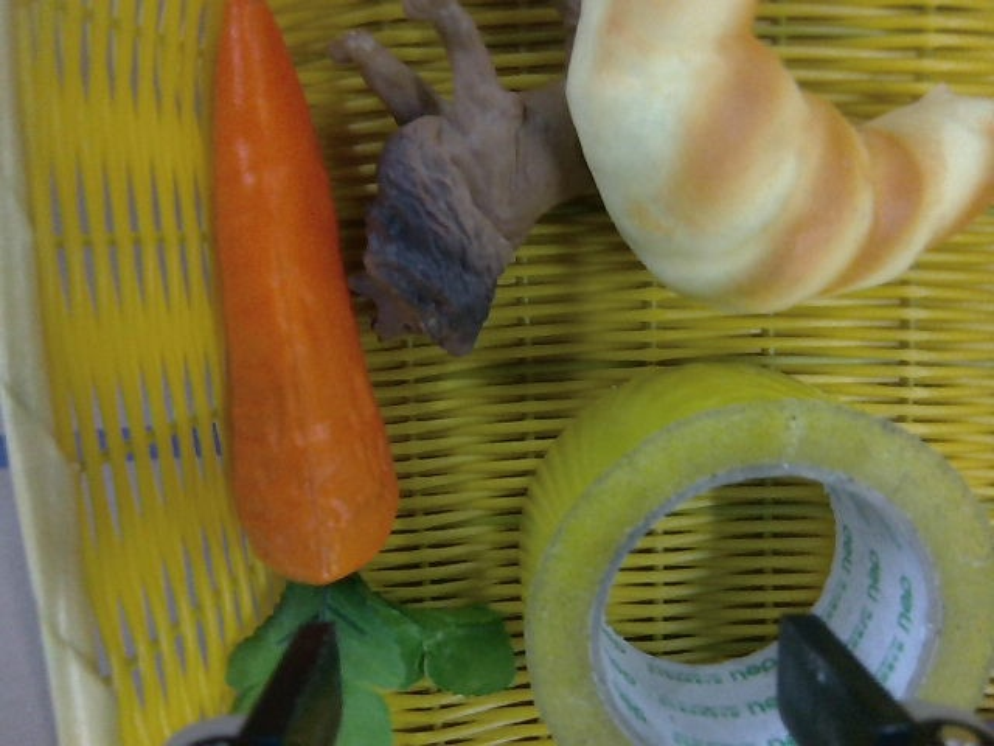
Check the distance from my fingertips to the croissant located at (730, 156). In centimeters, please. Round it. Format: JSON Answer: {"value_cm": 11}
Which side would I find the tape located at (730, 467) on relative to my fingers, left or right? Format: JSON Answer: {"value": "right"}
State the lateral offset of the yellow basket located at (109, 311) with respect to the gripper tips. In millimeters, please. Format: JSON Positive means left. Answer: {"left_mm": 95}
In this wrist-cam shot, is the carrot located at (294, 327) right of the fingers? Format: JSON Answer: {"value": false}
